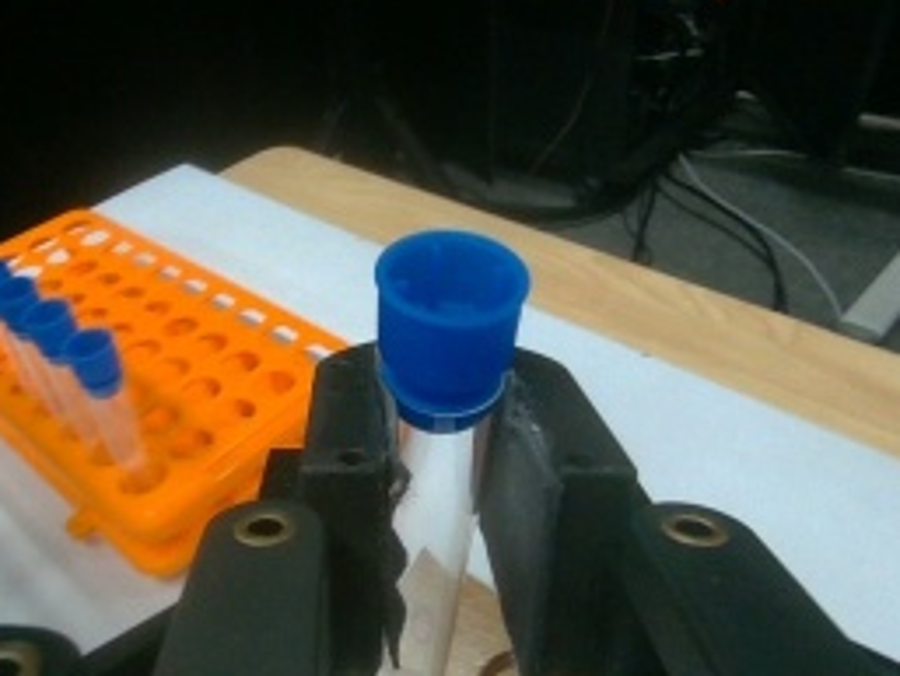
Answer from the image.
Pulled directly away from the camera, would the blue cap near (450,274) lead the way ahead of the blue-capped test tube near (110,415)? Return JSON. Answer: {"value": "no"}
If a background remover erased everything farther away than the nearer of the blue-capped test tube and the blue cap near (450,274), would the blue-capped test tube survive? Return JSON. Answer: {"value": "no"}
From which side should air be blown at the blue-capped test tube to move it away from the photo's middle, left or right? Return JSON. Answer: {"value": "right"}
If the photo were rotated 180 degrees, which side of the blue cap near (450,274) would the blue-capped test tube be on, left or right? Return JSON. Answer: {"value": "right"}
